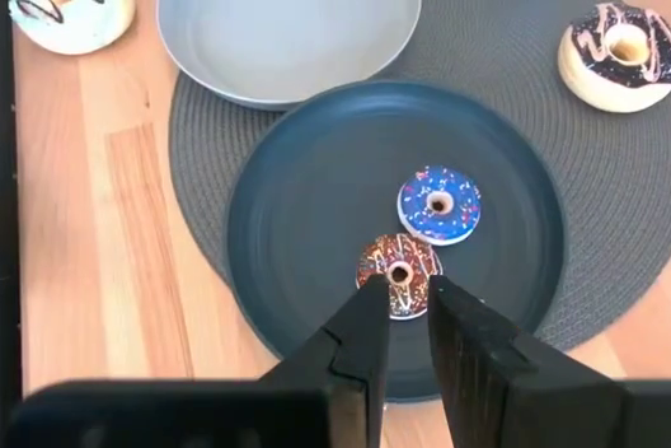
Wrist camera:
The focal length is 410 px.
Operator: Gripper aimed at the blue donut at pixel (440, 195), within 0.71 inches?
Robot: nope
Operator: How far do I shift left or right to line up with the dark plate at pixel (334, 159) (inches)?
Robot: 1.5 inches left or so.
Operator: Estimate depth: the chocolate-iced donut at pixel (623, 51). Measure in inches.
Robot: That's 10.9 inches.
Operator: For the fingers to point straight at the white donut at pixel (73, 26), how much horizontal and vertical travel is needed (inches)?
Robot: Needs 9.2 inches left and 3.6 inches up to point at the white donut at pixel (73, 26).
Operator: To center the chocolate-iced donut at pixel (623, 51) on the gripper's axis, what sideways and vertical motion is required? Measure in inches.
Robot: To center the chocolate-iced donut at pixel (623, 51) on the tool axis, the gripper moves 6.2 inches right and 2.8 inches up.
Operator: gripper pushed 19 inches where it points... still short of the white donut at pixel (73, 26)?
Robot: nope
